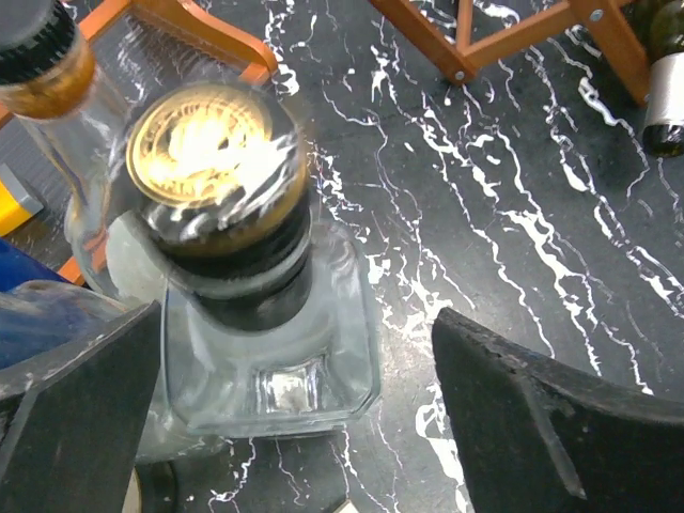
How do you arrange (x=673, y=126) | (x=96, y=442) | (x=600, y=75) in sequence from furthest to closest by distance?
(x=600, y=75) → (x=673, y=126) → (x=96, y=442)

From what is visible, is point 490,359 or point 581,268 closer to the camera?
point 490,359

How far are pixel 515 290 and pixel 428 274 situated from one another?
0.209ft

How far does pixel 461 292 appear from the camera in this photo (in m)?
0.347

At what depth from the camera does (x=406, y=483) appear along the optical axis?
0.297m

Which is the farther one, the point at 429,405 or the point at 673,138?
the point at 673,138

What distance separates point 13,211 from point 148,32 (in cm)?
22.0

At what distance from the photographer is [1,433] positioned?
0.222 feet

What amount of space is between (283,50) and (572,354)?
0.353m

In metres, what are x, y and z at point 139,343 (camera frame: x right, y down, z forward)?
(-0.057, 0.025, 0.125)

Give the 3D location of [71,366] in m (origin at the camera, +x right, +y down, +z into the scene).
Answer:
(-0.056, 0.023, 0.090)

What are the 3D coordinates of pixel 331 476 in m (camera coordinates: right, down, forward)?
(-0.007, 0.142, 0.298)

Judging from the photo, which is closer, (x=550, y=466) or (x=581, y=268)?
(x=550, y=466)

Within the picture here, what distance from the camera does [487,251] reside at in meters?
0.360

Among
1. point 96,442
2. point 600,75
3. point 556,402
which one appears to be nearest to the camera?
point 556,402

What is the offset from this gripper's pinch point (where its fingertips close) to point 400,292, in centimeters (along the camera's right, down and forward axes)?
(5.7, 0.7, 19.8)

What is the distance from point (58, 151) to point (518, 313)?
0.306m

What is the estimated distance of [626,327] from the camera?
13.39 inches

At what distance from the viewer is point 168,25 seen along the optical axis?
42.1cm

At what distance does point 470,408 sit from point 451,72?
1.163 ft

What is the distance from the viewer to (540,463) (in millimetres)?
83

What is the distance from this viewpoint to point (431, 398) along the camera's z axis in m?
0.318

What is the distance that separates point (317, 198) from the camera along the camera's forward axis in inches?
14.73

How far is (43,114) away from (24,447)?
3.57 inches

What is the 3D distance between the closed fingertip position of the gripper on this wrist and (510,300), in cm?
24.0

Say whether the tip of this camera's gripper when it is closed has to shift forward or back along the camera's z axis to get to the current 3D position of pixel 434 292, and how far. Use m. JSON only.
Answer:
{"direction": "forward", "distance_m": 0.198}

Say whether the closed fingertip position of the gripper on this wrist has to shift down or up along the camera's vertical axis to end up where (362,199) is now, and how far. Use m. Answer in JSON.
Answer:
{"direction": "up", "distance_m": 0.065}
